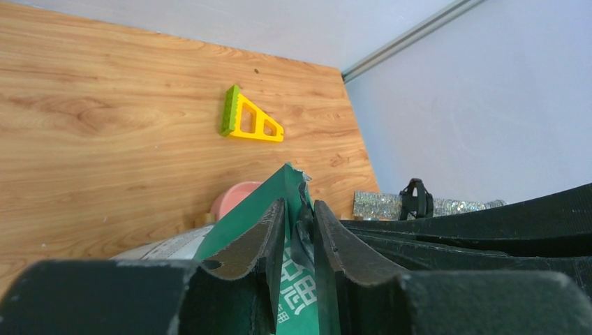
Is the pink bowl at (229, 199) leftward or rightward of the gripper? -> left
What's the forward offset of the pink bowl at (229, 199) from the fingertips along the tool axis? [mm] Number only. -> 182
